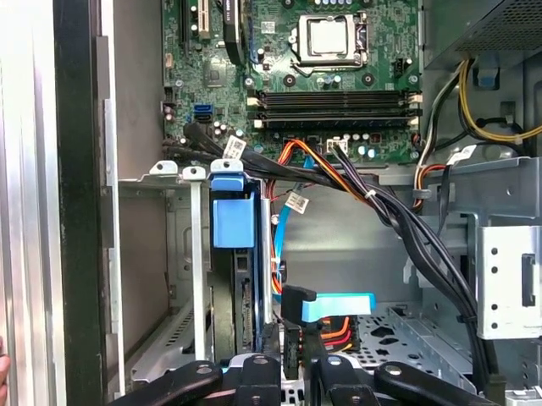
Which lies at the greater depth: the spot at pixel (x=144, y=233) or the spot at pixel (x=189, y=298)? the spot at pixel (x=189, y=298)
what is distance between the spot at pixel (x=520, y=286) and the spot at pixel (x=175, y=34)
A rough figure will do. 13 in
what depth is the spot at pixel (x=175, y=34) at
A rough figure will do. 13 in
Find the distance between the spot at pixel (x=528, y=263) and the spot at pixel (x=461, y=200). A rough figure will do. 3 in
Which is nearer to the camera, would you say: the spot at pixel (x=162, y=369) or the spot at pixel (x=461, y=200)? the spot at pixel (x=162, y=369)
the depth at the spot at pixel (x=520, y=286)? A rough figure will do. 7 in
